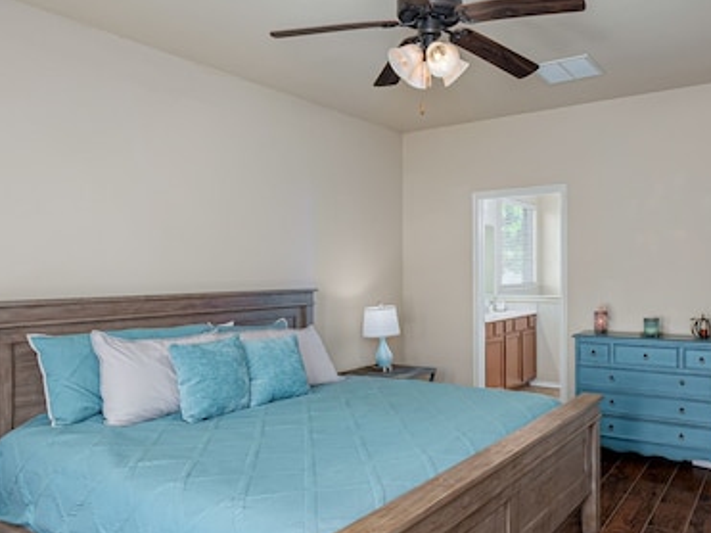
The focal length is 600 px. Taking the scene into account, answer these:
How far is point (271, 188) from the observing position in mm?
4363

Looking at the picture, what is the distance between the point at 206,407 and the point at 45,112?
1.70 meters

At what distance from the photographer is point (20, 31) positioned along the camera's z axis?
10.3 ft

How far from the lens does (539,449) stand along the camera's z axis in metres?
2.46

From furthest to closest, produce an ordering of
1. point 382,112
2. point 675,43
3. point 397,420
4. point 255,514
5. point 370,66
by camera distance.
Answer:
point 382,112 → point 370,66 → point 675,43 → point 397,420 → point 255,514

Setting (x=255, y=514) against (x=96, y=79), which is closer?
(x=255, y=514)

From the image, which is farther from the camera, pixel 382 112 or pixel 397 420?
pixel 382 112

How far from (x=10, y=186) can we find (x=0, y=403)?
1.02m

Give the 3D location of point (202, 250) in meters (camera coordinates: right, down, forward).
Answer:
(-0.95, -0.10, 3.93)

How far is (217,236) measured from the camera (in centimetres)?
401

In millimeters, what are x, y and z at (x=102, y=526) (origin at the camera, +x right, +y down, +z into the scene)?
(-845, 883, 2146)

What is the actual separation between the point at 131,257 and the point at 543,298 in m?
4.61

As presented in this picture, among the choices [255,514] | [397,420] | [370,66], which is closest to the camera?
[255,514]

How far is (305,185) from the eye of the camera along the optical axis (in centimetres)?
462

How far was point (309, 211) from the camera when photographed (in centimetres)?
465

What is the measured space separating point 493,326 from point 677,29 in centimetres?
322

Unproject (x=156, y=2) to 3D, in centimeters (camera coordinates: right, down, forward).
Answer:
(-94, -127, 304)

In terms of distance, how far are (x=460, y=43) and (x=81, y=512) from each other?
2.29 metres

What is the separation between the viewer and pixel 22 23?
10.3 ft

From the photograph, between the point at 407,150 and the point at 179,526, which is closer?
the point at 179,526

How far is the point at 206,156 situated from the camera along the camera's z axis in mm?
3952

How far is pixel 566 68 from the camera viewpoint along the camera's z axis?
3.66m

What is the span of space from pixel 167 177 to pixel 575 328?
10.4 feet
